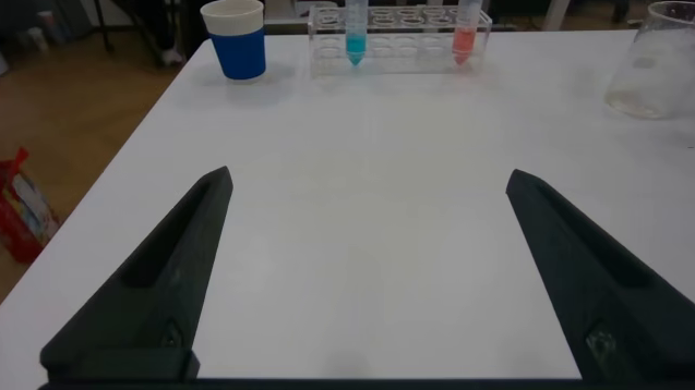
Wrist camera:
- Find the distance between the surface at (69, 202) and the camera. In centimetres, please. Digits only.
= 133.1
- How far from the surface at (227, 37) is the surface at (287, 160)? In centimetres, please. Digits only.
= 19.9
- How far into the scene is the surface at (109, 156), counting from the camera? In centimetres, please. Digits only.
= 153.8
- what is distance between the surface at (289, 220) and the surface at (109, 156)
In centimetres, please. Digits only.
= 160.8
- What distance separates the surface at (406, 109) from the camera? In centimetres, please. Digits only.
= 43.2
- Who's closer to the camera, the surface at (287, 160) or the surface at (227, 37)?
= surface at (287, 160)
- Tell me the distance between the camera and the surface at (289, 220). In centimetres, please. Digits only.
= 30.1
